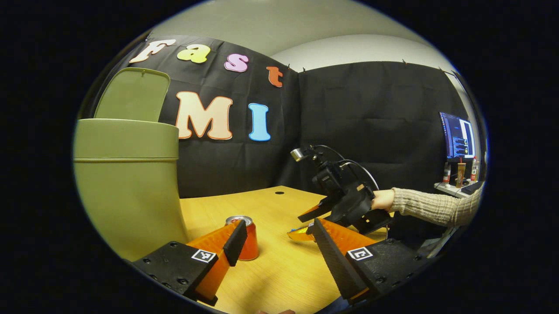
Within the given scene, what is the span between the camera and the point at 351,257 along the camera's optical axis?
5.5 centimetres

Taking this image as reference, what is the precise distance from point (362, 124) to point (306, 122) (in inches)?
17.55

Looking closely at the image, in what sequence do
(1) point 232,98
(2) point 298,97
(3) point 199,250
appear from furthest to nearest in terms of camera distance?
(2) point 298,97 > (1) point 232,98 > (3) point 199,250

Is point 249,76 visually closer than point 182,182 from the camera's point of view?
No

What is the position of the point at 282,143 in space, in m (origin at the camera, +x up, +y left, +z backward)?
(0.148, -0.032, -1.007)

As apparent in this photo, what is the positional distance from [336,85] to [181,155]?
126.5 cm

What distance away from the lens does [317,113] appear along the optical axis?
1040 millimetres

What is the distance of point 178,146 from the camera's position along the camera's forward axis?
1.783ft

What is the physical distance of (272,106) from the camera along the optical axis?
93.2 centimetres

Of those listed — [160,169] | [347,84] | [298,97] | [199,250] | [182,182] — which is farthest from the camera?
[298,97]

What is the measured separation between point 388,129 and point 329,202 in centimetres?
90.8

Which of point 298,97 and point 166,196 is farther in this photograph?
point 298,97

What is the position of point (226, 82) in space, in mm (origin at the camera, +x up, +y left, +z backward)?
(539, 317, -678)

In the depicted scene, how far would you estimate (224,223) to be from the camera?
15.50 inches

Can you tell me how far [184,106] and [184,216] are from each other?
0.576 metres

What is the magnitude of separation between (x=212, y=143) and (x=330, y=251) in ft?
2.371

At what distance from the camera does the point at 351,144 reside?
90.1cm

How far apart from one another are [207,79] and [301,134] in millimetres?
819

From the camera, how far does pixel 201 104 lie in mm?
600

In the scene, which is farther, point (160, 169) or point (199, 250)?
point (160, 169)

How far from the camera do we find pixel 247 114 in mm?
801

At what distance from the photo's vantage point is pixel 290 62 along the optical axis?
137.8 centimetres

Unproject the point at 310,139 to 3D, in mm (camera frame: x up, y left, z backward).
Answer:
(190, -247, -1035)
